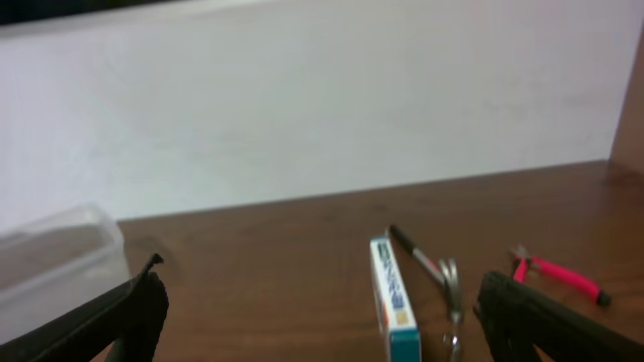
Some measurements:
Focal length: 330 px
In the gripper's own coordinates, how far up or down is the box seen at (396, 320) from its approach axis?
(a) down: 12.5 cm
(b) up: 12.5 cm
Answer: (a)
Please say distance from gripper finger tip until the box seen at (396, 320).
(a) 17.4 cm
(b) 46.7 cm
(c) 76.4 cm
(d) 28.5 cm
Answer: (a)
